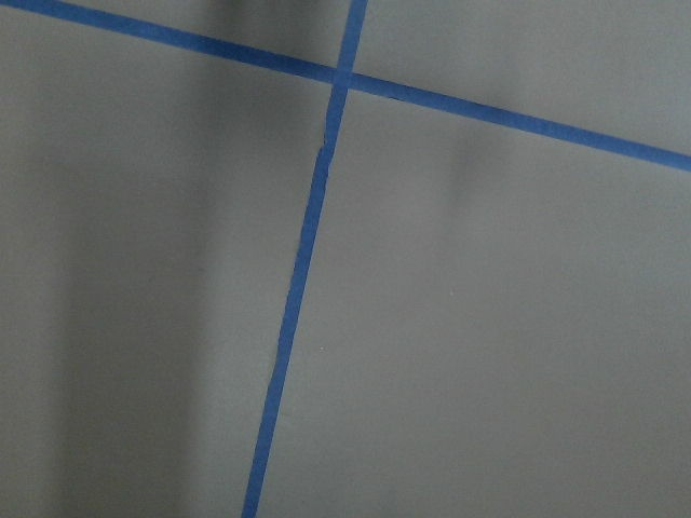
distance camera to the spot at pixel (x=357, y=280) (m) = 0.334
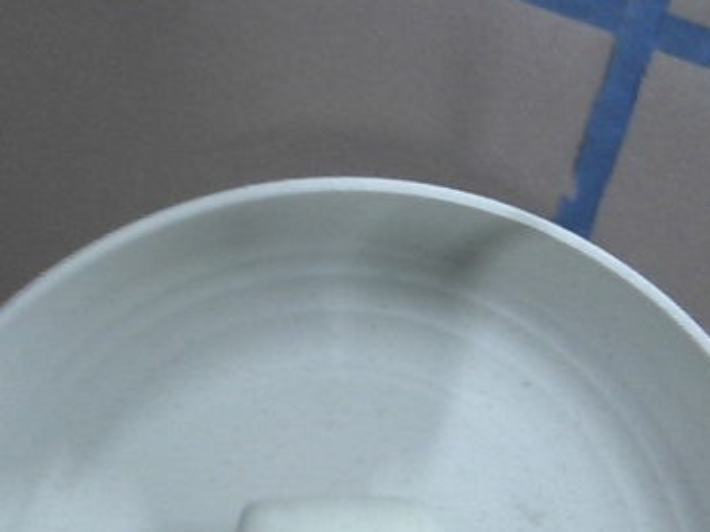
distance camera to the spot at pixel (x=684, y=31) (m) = 0.223
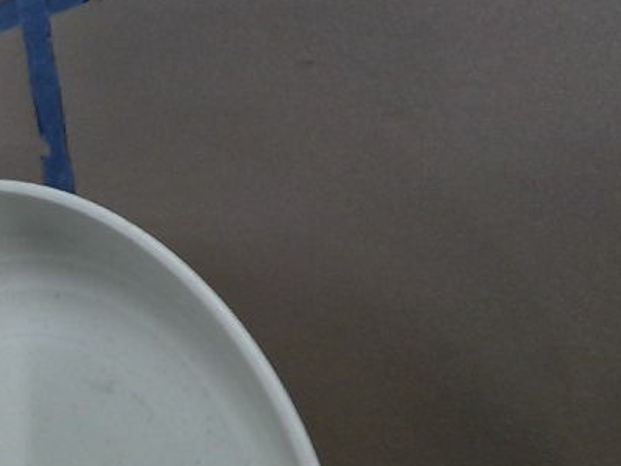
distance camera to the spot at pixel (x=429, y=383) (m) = 0.177
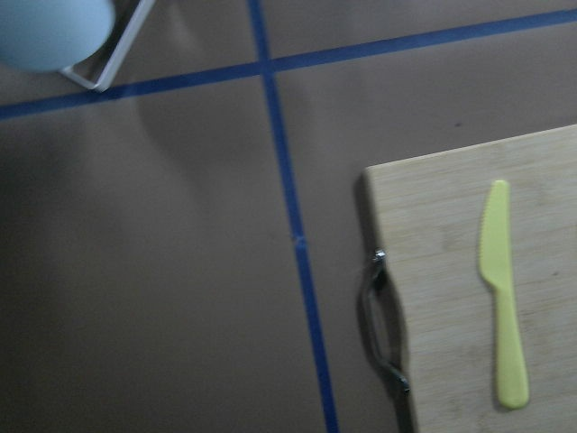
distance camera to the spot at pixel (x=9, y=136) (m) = 0.313
